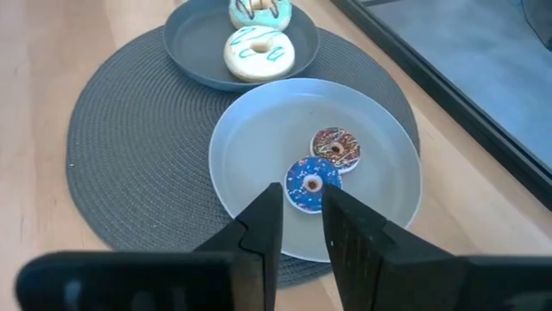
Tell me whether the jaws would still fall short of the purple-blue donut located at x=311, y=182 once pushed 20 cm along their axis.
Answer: No.
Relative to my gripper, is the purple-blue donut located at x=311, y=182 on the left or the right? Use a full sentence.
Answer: From the hand's current position, the purple-blue donut located at x=311, y=182 is to the right.
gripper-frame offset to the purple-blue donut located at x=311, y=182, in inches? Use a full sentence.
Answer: You'd move 0.8 in to the right, 2.0 in down and 4.8 in forward.
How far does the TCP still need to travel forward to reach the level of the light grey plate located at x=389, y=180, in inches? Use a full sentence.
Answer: Projected onto the approach axis, the distance from the fingertips to the light grey plate located at x=389, y=180 comes to 5.7 in.
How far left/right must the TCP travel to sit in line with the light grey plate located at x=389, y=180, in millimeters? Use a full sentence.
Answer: The off-center distance of the light grey plate located at x=389, y=180 from the gripper centerline is 97 mm to the right.
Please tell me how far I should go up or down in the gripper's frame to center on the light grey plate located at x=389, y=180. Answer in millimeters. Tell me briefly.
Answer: Shift 61 mm down.
